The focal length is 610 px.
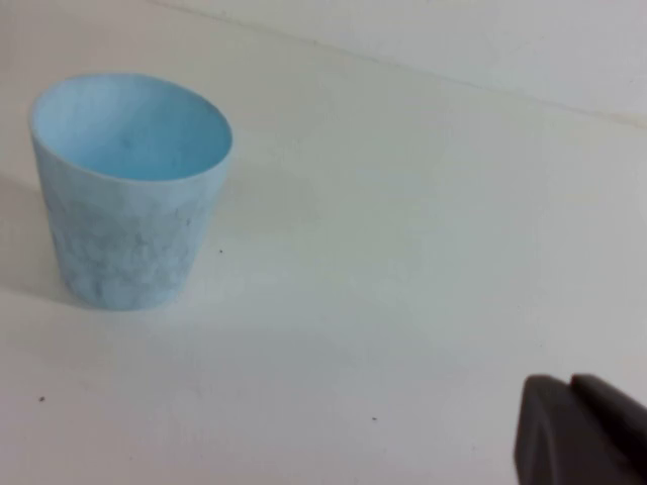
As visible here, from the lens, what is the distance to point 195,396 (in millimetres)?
257

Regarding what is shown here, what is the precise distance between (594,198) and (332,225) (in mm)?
234

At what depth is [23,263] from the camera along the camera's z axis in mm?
284

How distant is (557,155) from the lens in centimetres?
50.9

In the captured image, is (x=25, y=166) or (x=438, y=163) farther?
(x=438, y=163)

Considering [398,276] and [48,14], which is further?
[48,14]

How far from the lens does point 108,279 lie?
25.9cm

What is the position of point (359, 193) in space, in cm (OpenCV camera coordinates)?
(2.7, -4.3, 39.6)

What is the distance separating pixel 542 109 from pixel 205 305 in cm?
41.2

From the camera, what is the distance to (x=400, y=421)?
27.5 cm

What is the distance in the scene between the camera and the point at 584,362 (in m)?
0.336

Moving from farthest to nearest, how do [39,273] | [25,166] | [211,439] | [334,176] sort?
[334,176]
[25,166]
[39,273]
[211,439]

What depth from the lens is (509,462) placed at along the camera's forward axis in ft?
0.898

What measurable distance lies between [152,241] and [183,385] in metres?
0.064

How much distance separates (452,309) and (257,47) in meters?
0.291

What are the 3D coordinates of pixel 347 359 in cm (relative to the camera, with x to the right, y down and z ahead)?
(1.4, 4.9, 29.3)

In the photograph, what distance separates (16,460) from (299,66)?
379 mm

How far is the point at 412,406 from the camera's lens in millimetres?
283

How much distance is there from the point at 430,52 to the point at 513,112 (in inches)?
3.63

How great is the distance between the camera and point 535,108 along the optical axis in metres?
0.566

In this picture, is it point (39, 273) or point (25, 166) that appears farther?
point (25, 166)

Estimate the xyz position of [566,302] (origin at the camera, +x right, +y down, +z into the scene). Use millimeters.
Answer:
(150, 27, 370)

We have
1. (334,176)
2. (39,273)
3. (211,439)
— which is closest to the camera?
(211,439)
